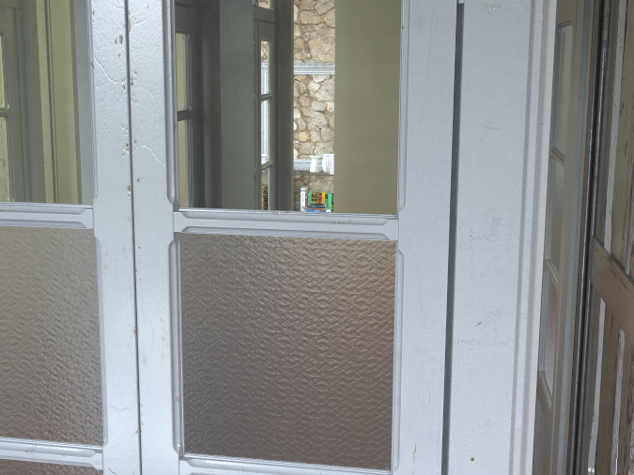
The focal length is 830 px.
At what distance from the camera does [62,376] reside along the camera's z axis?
1455mm

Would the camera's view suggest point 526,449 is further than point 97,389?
No

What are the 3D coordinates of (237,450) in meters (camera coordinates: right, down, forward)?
(-0.14, 0.36, 1.43)

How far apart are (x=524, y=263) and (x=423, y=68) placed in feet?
1.10

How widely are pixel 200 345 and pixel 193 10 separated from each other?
551mm

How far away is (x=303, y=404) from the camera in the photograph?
1.40 m

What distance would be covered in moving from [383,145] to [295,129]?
0.14 m

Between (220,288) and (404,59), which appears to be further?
(220,288)

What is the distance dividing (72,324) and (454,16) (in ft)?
2.66

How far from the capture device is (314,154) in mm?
1305

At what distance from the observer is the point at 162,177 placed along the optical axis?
1.33 metres

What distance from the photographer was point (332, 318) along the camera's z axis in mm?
1357

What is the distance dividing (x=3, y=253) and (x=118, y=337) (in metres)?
0.25

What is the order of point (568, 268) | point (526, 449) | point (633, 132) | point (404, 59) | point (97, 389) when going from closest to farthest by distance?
point (404, 59), point (526, 449), point (97, 389), point (633, 132), point (568, 268)

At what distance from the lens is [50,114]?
1.36m

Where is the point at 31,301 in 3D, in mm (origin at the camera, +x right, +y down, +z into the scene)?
(-495, 111, 1434)

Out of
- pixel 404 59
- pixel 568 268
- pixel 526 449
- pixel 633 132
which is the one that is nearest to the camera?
pixel 404 59

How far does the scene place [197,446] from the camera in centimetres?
144

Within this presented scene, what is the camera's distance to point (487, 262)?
1274mm

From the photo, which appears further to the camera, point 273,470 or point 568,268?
point 568,268

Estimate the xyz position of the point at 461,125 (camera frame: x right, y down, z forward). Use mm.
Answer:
(215, -167, 1236)

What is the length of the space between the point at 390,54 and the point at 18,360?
0.83 metres

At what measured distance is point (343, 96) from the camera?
4.20 feet
